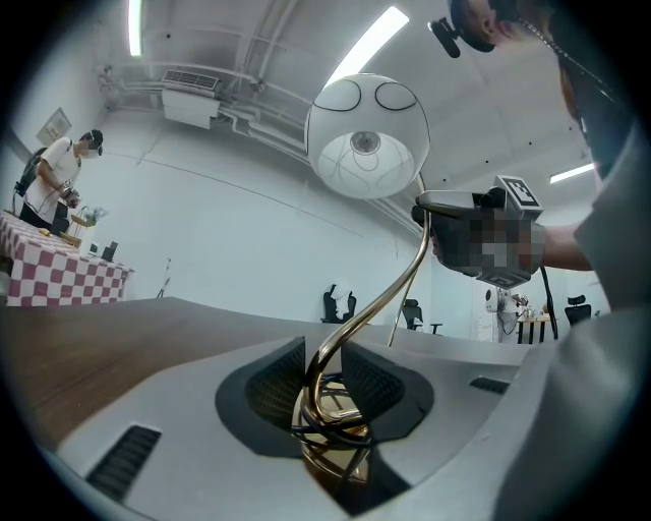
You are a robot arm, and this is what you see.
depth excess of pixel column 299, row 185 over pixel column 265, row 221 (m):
0.33
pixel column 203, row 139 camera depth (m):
1.58
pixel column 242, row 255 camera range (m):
1.78
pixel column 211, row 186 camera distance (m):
1.64
